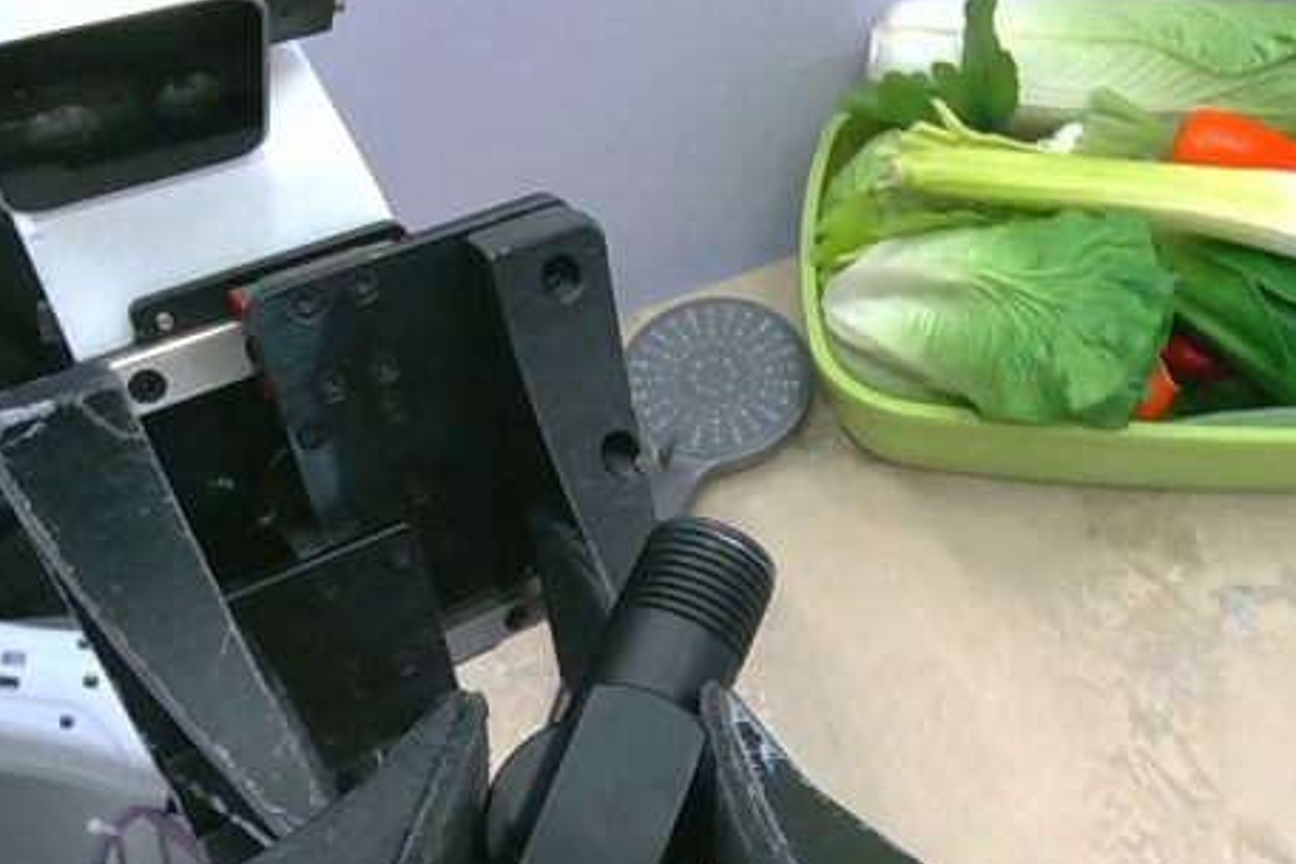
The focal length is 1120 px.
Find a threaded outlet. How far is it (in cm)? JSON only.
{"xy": [706, 575], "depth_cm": 15.4}
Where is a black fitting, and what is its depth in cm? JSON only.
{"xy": [598, 805], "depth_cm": 11.6}
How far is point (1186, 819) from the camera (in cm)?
54.6
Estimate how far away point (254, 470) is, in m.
0.198
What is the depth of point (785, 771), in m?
0.112
